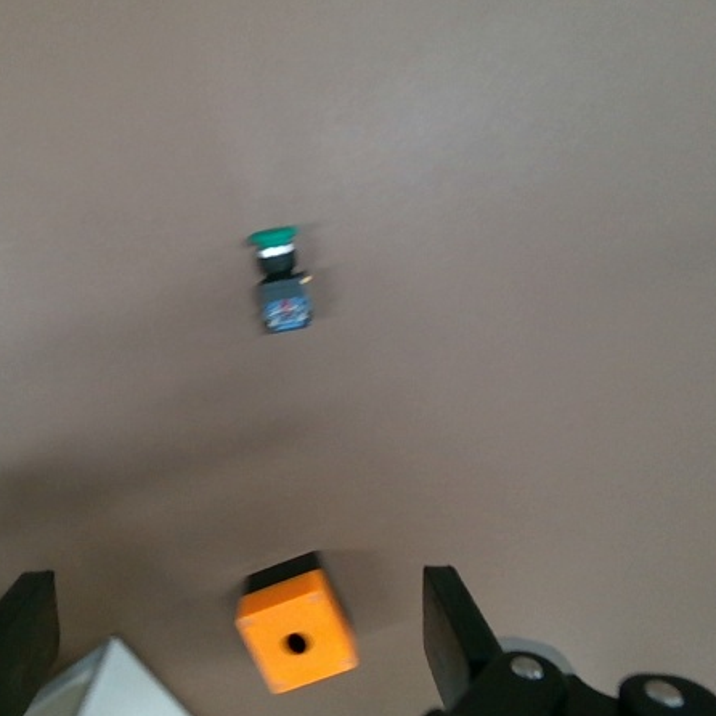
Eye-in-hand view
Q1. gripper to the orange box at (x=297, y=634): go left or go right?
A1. Right, no doubt.

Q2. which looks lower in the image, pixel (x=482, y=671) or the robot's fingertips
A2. Pixel (x=482, y=671) is lower in the image.

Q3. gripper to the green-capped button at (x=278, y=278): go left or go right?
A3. Right, no doubt.

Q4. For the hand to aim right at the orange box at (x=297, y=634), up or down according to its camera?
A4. Down, in the image.

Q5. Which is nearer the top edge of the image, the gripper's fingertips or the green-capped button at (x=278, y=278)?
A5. The green-capped button at (x=278, y=278) is nearer the top of the image than the gripper's fingertips.

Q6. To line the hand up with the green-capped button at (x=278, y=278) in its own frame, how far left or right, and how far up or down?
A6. It's 12 millimetres right and 79 millimetres up.

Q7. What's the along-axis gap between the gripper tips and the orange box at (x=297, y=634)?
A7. Close to 330 millimetres.

